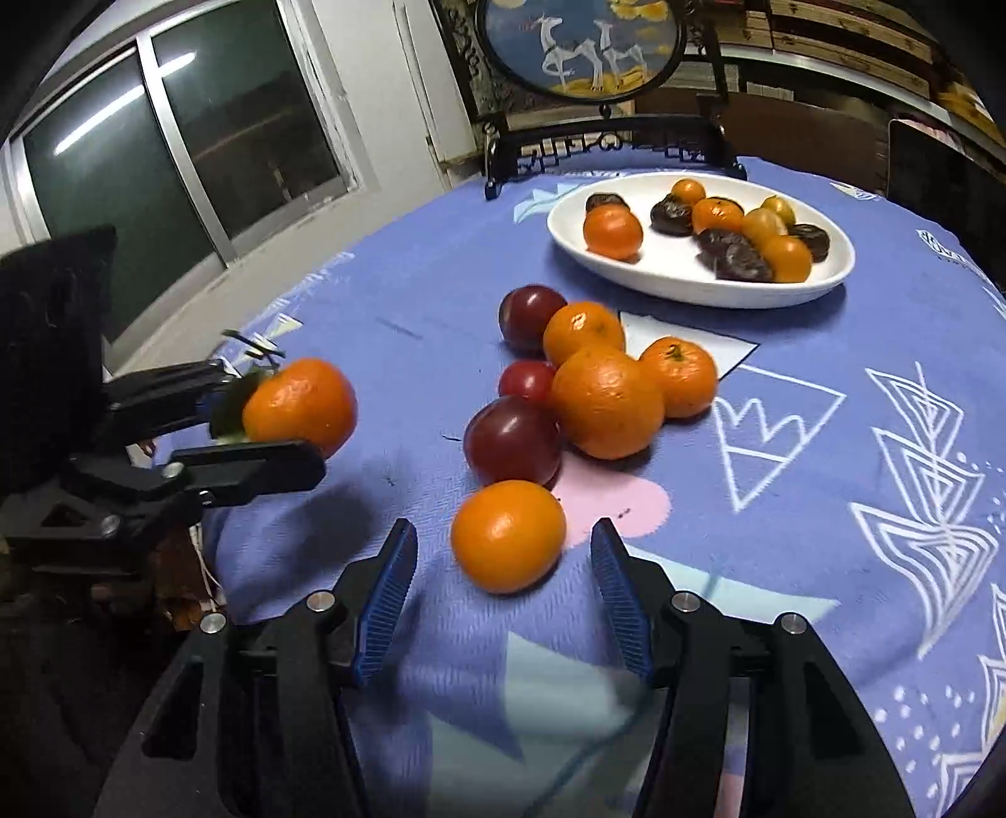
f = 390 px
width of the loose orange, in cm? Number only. 3.9
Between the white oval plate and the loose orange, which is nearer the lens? loose orange
